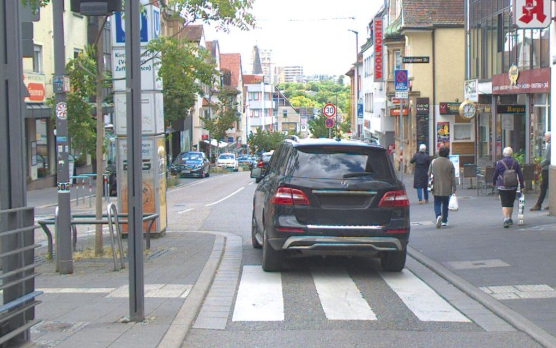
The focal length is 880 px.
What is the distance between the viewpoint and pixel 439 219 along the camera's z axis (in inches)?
689

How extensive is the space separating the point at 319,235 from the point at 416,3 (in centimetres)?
3676

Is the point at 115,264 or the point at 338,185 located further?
the point at 115,264

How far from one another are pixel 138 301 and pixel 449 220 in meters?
11.1

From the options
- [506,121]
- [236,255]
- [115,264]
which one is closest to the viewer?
[115,264]

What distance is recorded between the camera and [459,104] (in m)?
43.0

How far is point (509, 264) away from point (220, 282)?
163 inches

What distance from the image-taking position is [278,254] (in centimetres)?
1138

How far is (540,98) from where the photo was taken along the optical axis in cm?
2798

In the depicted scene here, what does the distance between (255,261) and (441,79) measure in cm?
3383

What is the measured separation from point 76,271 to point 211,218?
10072 mm

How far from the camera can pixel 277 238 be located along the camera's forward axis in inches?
427

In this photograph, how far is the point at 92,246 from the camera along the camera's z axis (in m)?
14.5

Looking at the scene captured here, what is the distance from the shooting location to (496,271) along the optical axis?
11748 millimetres

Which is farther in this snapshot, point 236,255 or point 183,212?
point 183,212

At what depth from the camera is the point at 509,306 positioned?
886 cm

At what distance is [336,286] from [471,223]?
820 cm

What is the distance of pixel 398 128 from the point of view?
5251 centimetres

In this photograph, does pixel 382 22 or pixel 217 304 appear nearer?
pixel 217 304

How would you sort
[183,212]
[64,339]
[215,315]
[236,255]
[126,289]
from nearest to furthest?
[64,339]
[215,315]
[126,289]
[236,255]
[183,212]

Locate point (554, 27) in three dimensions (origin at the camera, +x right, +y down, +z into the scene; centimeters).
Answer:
(601, -305, 1870)

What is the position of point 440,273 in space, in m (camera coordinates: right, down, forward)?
(2.22, 1.29, 11.97)

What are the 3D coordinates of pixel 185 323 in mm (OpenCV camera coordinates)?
(-834, 1284, 8085)
